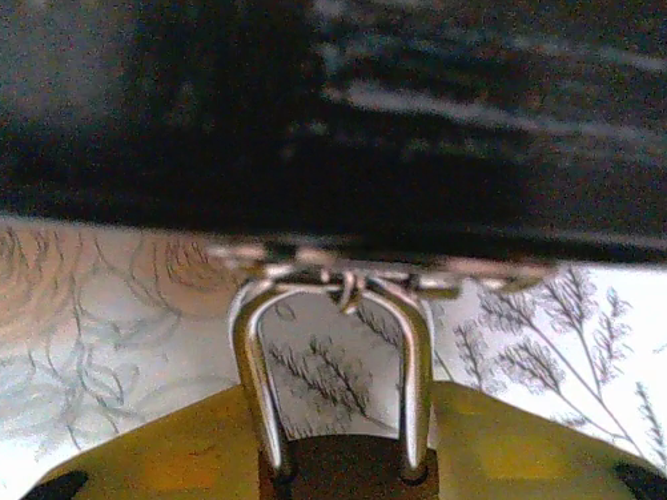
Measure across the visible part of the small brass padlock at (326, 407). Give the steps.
Physical size ≈ 2.7 cm
Edges: (252, 411), (429, 402)
Size in the image = √((429 − 252)² + (411 − 402)²) = 177 px
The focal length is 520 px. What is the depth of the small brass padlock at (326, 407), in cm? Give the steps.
Distance from the camera = focal length × physical size / size in the image = 520 × 2.7 / 177 = 7.9 cm
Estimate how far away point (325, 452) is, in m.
0.086
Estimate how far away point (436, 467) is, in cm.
7.8
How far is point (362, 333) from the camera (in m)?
0.113
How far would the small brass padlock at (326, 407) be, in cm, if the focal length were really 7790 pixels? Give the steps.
Distance from the camera = focal length × physical size / size in the image = 7790 × 2.7 / 177 = 118.8 cm
